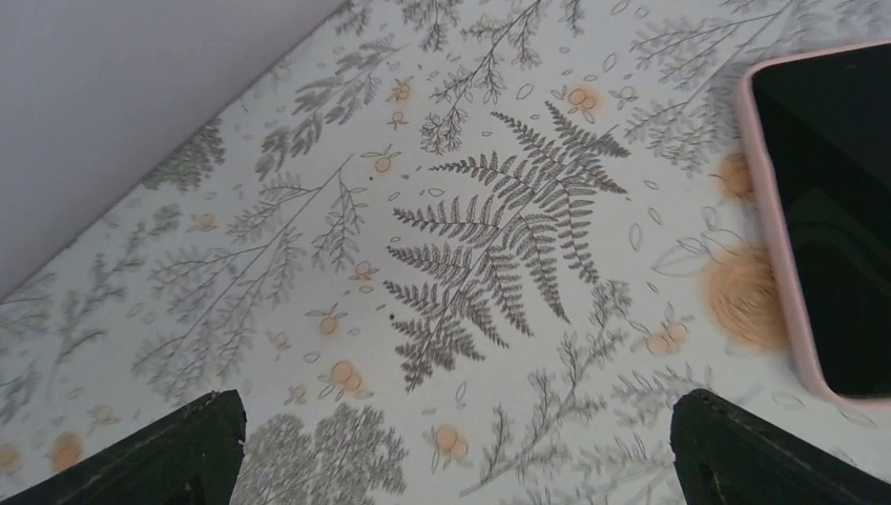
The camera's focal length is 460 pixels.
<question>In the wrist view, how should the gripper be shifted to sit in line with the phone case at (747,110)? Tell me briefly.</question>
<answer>Shift it 13.2 cm right and 4.3 cm up.</answer>
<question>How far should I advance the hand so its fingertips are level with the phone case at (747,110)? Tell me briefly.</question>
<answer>14.2 cm ahead.</answer>
